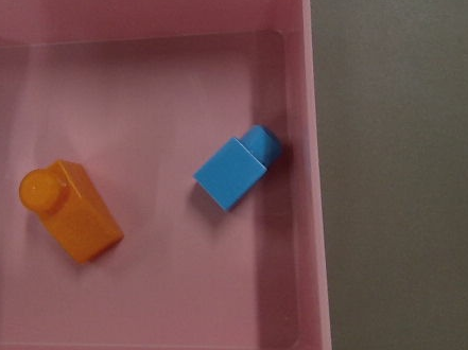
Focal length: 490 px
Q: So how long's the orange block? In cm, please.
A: 6.8 cm
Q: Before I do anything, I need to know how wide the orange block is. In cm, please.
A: 4.2 cm
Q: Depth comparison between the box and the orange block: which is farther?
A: the box
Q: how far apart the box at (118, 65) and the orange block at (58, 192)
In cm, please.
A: 11.3 cm
